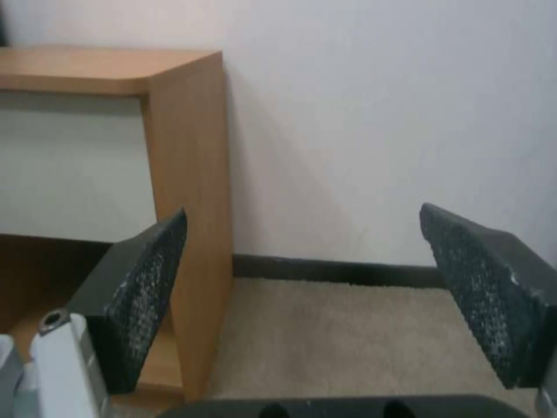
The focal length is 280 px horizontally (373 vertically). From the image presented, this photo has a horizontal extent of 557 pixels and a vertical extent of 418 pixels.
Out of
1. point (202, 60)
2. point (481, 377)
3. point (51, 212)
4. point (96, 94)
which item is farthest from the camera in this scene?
point (481, 377)

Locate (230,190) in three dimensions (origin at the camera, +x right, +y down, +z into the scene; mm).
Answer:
(-123, -34, 704)

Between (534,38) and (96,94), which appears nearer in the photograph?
(96,94)

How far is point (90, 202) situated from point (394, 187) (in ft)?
2.024

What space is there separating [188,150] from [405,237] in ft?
1.870

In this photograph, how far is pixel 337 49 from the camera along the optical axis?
58.5 cm

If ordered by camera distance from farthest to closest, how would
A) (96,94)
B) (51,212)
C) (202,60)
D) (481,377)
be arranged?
(481,377)
(202,60)
(51,212)
(96,94)

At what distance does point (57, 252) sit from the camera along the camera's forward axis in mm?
657

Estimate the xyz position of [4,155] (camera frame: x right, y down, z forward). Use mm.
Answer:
(-346, -50, 352)

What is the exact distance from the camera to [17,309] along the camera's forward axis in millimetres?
569

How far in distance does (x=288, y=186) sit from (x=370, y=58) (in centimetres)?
28.0

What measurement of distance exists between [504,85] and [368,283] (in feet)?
1.512

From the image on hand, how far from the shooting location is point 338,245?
0.746 meters

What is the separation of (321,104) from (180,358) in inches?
18.38

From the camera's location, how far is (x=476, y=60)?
57.7cm

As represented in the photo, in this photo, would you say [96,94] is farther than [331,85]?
No

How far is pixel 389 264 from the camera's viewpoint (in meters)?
0.760

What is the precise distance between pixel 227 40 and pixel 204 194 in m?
0.260

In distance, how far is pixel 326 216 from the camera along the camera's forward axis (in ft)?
2.361

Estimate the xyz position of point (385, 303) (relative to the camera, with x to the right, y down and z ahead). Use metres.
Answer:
(0.280, 0.190, 0.738)

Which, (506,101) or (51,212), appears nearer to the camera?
(51,212)

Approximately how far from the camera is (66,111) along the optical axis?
326mm

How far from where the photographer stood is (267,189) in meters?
0.702
